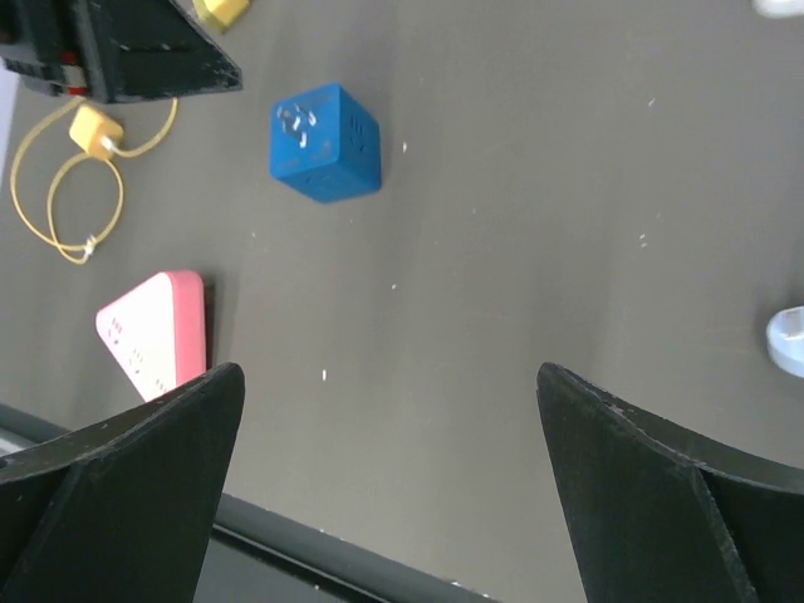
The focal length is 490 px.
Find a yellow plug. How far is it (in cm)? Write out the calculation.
Position in the image: (93, 131)
Edges: (83, 149), (105, 116)
Size in pixels = √((105 - 83)² + (149 - 116)²) = 40 px
Actual size ≈ 4.3 cm
Depth = focal length × actual size / size in pixels = 490 × 4.3 / 40 = 52.7 cm
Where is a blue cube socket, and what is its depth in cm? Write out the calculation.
Position in the image: (324, 137)
Edges: (322, 87), (327, 203)
Size in pixels = √((327 - 322)² + (203 - 87)²) = 116 px
Actual size ≈ 8.5 cm
Depth = focal length × actual size / size in pixels = 490 × 8.5 / 116 = 35.9 cm
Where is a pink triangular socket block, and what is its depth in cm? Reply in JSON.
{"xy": [152, 332], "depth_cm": 41.9}
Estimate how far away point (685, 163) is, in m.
0.289
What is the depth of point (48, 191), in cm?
58.1
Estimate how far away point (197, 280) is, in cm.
42.2
